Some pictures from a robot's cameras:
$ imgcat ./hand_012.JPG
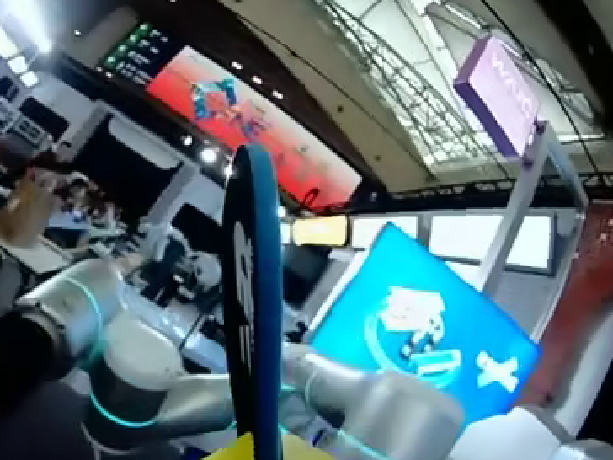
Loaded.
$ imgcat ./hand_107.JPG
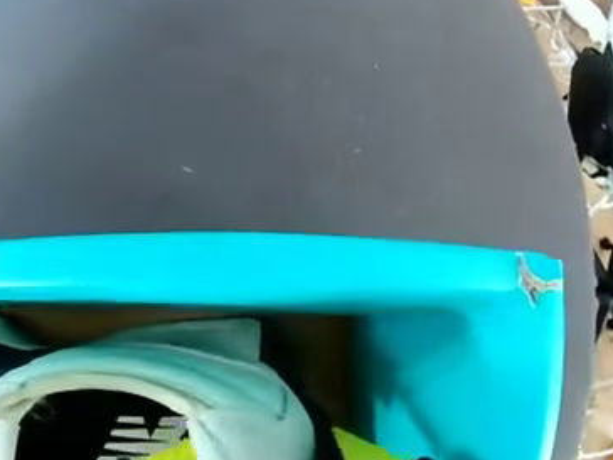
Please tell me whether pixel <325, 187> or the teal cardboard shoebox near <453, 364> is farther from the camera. pixel <325, 187>
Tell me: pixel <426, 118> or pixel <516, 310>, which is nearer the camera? pixel <516, 310>
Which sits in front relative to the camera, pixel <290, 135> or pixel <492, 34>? pixel <290, 135>
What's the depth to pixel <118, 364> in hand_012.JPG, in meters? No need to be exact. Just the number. 0.3
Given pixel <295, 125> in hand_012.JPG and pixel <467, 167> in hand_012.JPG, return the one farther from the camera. pixel <295, 125> in hand_012.JPG
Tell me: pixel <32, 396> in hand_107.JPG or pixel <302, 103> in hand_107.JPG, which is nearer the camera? pixel <32, 396> in hand_107.JPG
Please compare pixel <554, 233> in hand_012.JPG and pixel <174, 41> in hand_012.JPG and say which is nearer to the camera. pixel <554, 233> in hand_012.JPG
